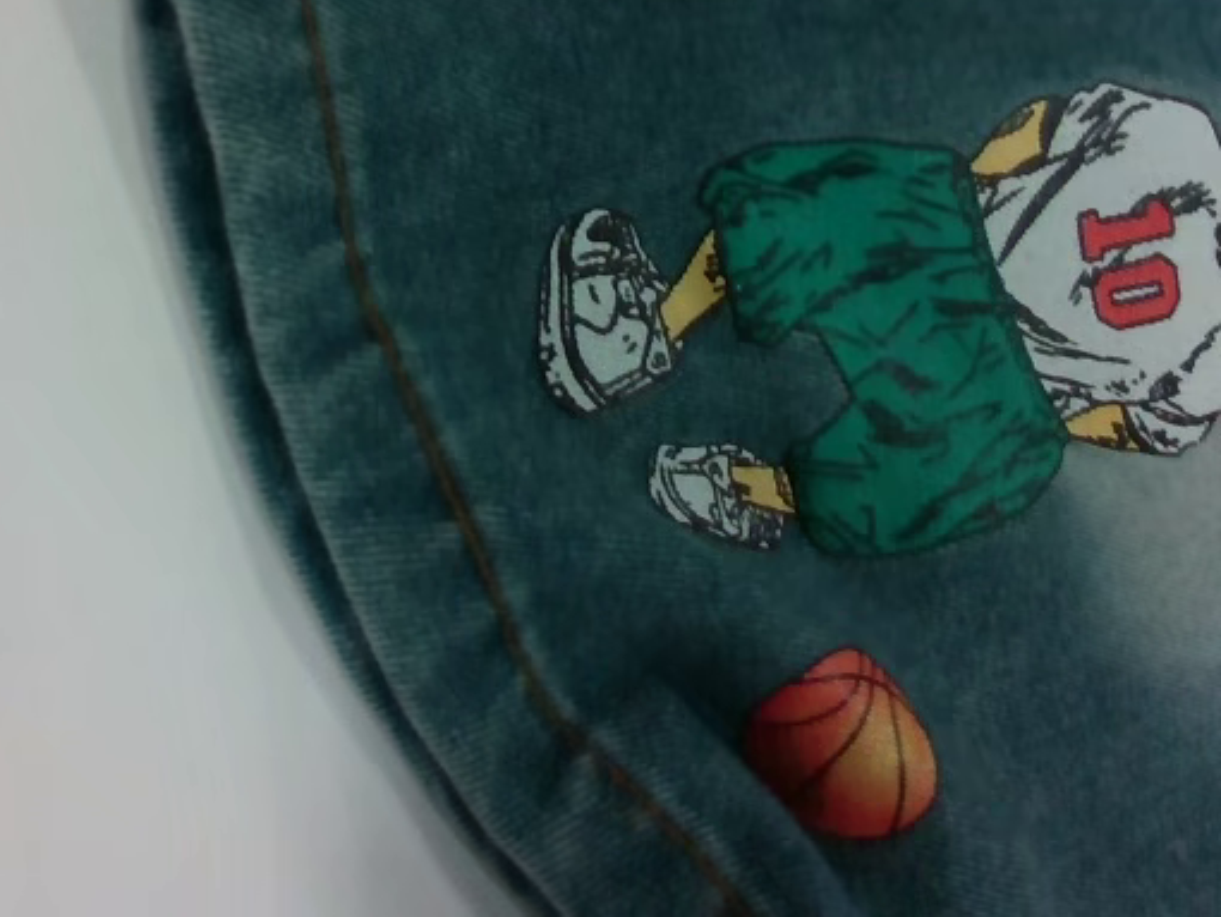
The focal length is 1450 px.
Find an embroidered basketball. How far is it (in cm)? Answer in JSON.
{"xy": [843, 741], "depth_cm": 19.1}
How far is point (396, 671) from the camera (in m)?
0.169
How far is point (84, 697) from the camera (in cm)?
15.6
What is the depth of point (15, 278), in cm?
15.7
